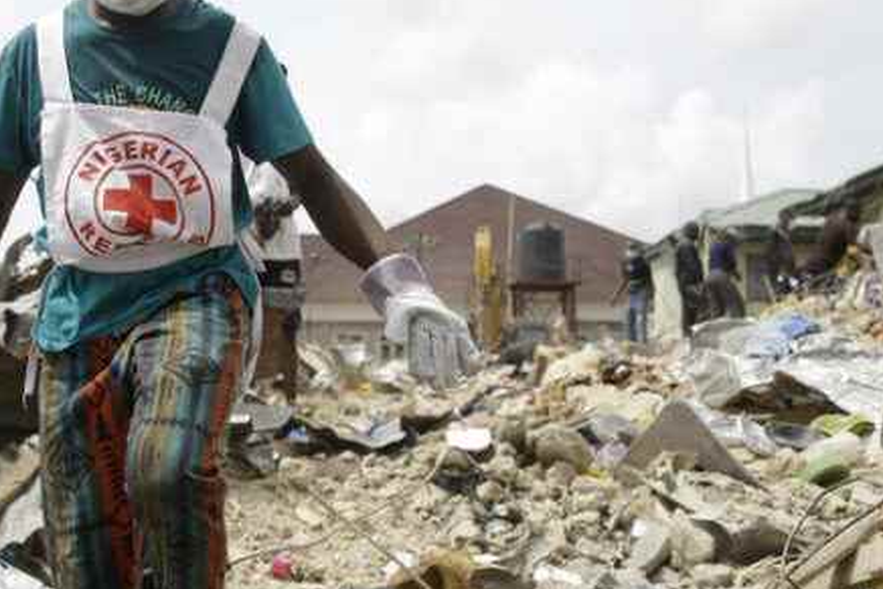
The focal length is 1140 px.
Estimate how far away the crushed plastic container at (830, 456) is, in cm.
568.8
